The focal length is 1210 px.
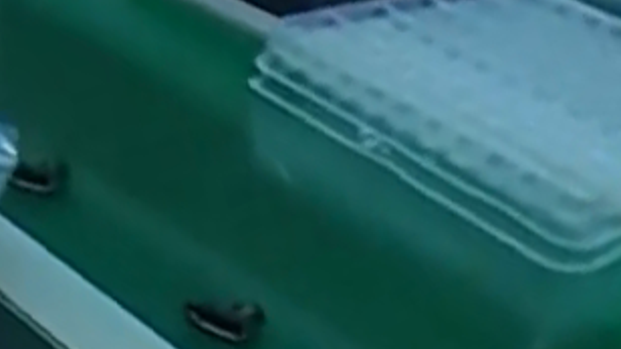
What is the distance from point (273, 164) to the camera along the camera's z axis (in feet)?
2.851

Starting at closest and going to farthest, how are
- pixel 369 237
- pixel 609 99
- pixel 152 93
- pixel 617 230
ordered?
pixel 617 230
pixel 609 99
pixel 369 237
pixel 152 93

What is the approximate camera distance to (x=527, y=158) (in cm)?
69.7

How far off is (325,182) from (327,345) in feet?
0.450

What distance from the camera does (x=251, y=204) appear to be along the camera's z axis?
0.883 m

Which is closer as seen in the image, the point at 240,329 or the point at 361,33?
the point at 240,329

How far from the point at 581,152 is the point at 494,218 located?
0.231 ft

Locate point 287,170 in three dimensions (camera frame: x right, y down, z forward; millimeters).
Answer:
(-17, -3, 865)

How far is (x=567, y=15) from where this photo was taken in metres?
0.853

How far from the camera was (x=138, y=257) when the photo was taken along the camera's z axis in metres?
0.912

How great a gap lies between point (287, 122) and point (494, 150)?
0.610 feet

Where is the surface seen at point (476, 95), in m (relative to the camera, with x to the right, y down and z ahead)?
(0.100, -0.048, 0.749)

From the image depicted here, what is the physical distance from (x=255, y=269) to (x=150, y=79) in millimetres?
205

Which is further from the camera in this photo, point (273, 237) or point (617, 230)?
point (273, 237)

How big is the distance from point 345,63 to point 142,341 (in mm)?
268

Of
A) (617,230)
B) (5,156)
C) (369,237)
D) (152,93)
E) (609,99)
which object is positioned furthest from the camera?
(152,93)

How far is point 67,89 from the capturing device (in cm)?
102.9

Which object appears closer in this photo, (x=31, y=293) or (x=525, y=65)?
(x=31, y=293)

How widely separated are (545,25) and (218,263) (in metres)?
0.291

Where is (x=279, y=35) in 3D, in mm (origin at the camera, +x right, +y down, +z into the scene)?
(-20, -89, 776)

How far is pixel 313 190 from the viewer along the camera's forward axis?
86.3 cm

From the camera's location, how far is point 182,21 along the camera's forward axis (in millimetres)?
981

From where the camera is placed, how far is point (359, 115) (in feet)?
2.459
